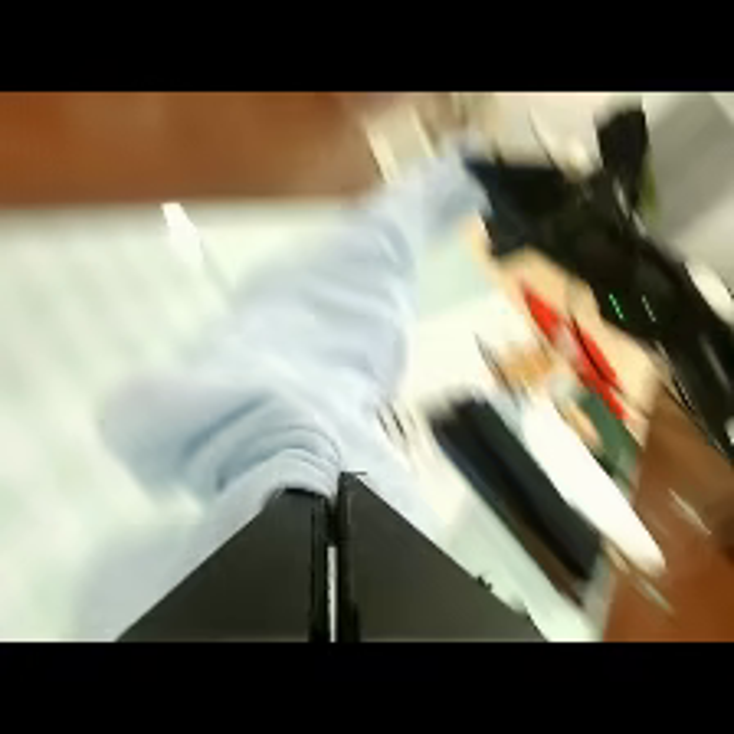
The photo places the point at [244, 168] at a depth of 1.31 meters.
The photo places the point at [27, 493] at a depth of 0.65 meters.
The photo places the point at [293, 214] at a depth of 1.34 meters.
The photo places the point at [201, 280] at a depth of 1.02 meters.
